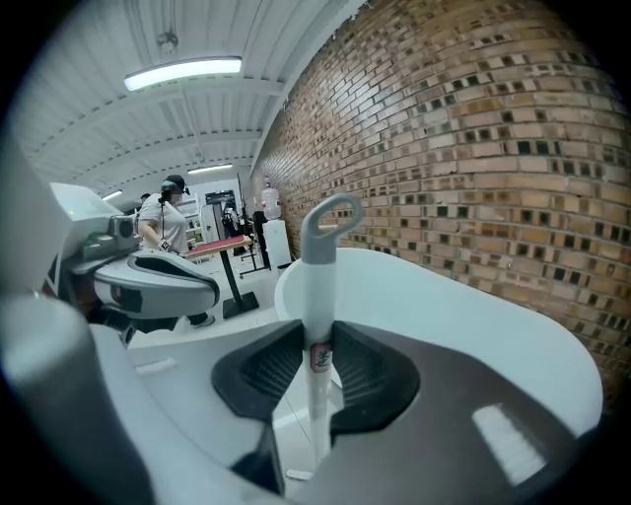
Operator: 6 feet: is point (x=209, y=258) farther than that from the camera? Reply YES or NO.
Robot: YES
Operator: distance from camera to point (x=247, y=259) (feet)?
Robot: 11 feet
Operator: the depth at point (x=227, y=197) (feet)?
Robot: 13 feet
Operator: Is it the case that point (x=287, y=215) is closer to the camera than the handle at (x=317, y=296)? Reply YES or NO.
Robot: NO
